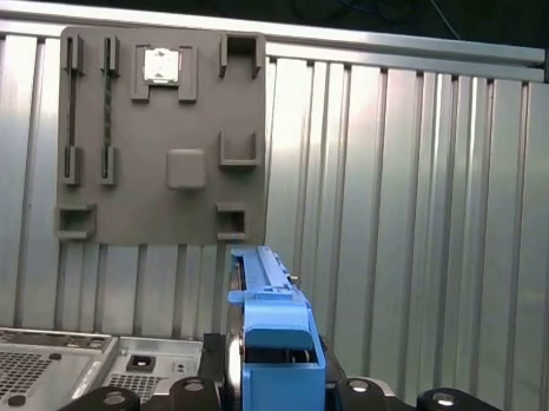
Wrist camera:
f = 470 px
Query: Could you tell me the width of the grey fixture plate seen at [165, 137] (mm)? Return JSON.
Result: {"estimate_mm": 202}
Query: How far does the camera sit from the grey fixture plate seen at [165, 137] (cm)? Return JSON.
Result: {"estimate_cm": 46.3}
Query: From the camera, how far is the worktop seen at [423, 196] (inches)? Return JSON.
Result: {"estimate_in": 19.0}
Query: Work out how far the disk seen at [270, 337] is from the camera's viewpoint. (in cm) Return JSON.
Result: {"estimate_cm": 11.4}
